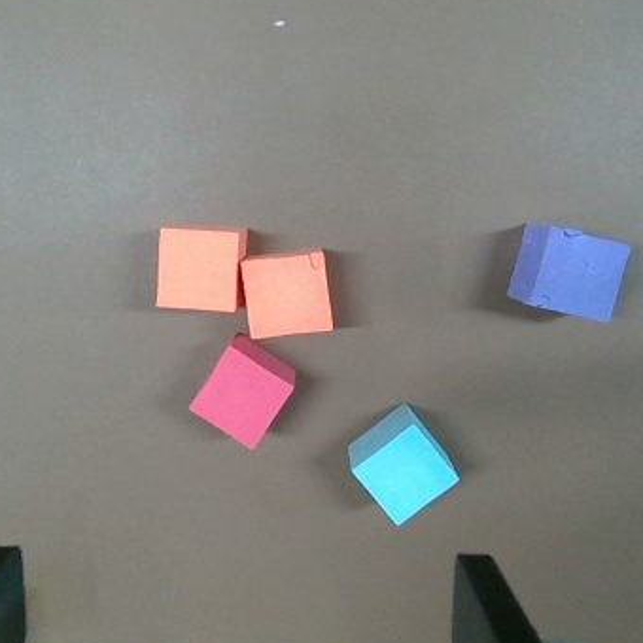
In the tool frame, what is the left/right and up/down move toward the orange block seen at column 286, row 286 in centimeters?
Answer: right: 1.0 centimetres and up: 4.9 centimetres
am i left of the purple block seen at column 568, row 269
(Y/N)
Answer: Y
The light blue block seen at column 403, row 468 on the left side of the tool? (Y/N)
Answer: N
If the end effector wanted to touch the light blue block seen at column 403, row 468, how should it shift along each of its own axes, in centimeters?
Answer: right: 10.0 centimetres, down: 9.0 centimetres and forward: 39.1 centimetres
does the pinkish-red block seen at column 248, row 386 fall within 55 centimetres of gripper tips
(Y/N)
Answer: Y
